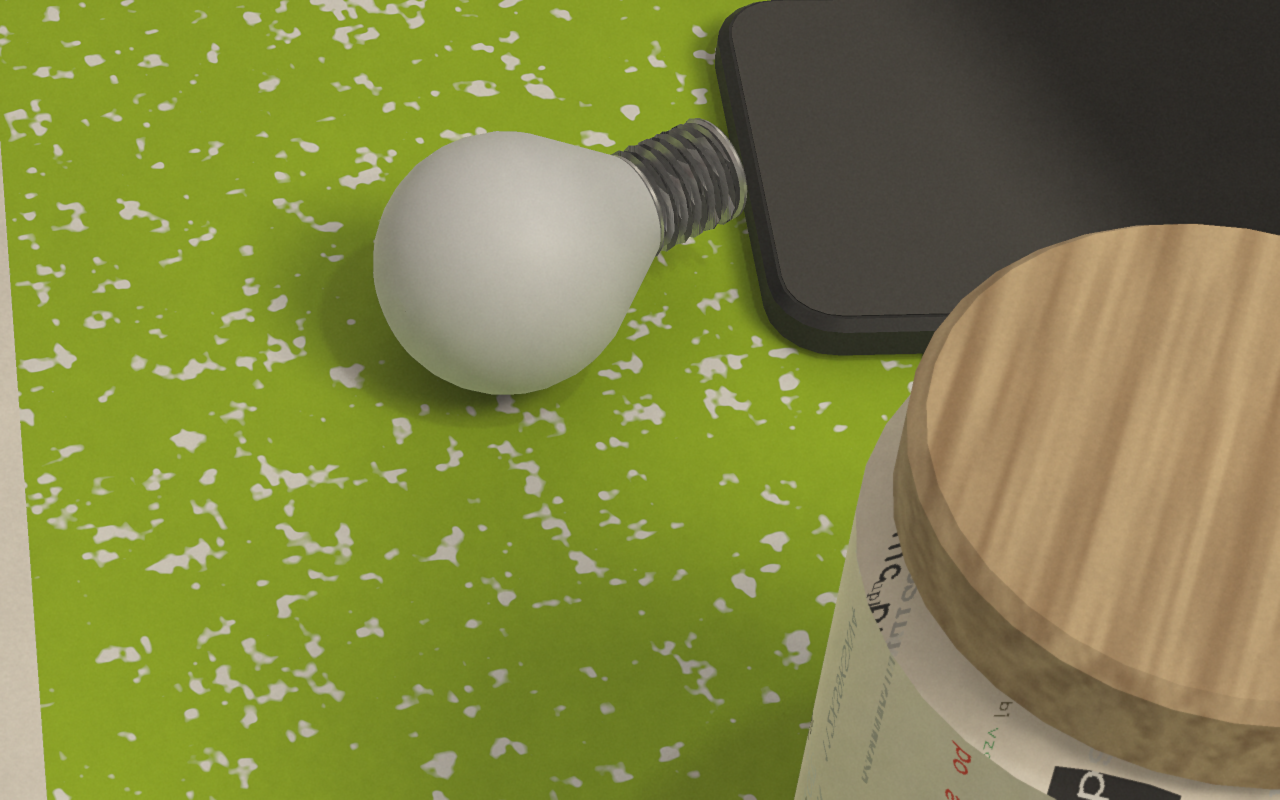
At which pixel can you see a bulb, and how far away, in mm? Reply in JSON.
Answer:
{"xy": [539, 247], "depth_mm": 610}

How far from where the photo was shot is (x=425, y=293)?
61.3 cm

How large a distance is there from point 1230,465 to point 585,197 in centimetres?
15.3

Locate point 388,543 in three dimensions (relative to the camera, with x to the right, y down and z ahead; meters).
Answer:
(-0.036, 0.021, 0.615)

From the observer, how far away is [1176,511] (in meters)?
0.483

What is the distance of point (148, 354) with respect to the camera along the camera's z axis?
2.084 feet

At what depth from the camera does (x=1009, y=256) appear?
656 millimetres

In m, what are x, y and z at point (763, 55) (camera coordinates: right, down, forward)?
(0.020, -0.055, 0.682)

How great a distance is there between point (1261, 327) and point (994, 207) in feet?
0.528

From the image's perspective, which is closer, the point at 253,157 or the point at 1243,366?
the point at 1243,366

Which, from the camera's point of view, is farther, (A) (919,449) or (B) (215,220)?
(B) (215,220)

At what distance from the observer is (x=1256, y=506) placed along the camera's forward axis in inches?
19.10

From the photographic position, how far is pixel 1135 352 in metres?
0.500

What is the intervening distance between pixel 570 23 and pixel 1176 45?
0.099 m

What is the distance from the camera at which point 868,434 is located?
0.639 m

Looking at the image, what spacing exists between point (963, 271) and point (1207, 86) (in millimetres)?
62

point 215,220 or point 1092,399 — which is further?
point 215,220

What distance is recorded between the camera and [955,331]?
49.9 centimetres
